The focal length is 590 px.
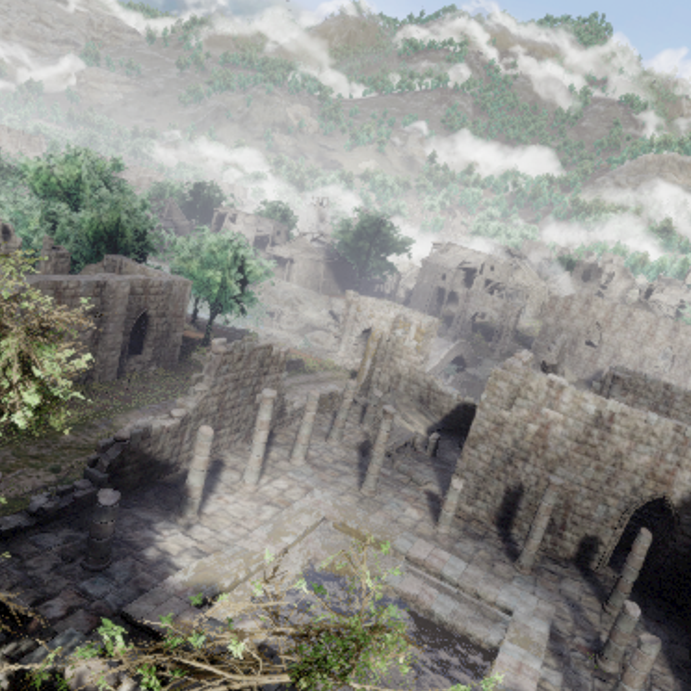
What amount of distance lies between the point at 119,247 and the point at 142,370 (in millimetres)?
13249

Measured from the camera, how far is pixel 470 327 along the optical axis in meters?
77.8

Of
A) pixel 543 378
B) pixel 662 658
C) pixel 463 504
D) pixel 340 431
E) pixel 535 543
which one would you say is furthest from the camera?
pixel 340 431

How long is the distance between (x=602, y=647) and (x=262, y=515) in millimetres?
12169

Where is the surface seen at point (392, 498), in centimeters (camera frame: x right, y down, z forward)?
(207, 662, 2488)

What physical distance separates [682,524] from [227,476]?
58.4ft

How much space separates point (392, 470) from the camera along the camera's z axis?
27769mm

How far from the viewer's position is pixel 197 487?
19.5 meters

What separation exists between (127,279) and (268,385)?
12335 mm

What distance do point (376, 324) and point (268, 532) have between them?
760 inches

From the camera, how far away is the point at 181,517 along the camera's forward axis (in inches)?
774

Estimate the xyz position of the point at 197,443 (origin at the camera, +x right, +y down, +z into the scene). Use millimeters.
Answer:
(-4620, 3168, 19147)

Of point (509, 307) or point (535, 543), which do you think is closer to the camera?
point (535, 543)

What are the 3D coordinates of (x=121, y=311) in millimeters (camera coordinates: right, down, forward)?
(-12195, -1725, 34254)

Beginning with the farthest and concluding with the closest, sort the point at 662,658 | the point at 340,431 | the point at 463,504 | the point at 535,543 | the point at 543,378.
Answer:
1. the point at 340,431
2. the point at 463,504
3. the point at 543,378
4. the point at 535,543
5. the point at 662,658

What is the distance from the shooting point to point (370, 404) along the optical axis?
32.1 metres

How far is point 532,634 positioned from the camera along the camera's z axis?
1747 centimetres

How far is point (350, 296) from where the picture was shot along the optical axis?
160ft

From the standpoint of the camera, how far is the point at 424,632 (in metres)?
17.4

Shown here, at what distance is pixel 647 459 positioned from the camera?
21965 mm

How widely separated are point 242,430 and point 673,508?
704 inches

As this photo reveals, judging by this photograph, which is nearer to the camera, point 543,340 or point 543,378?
point 543,378
